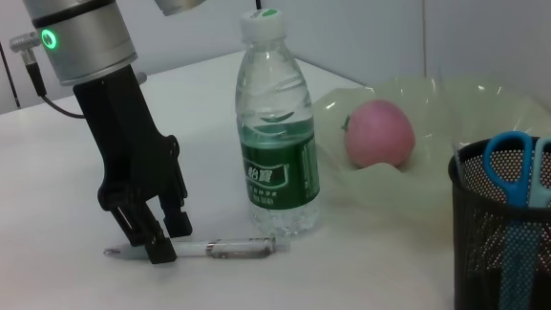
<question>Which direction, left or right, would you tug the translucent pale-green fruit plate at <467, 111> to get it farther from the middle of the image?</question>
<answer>Right</answer>
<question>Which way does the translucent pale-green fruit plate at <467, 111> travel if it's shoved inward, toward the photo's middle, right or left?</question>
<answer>Left</answer>
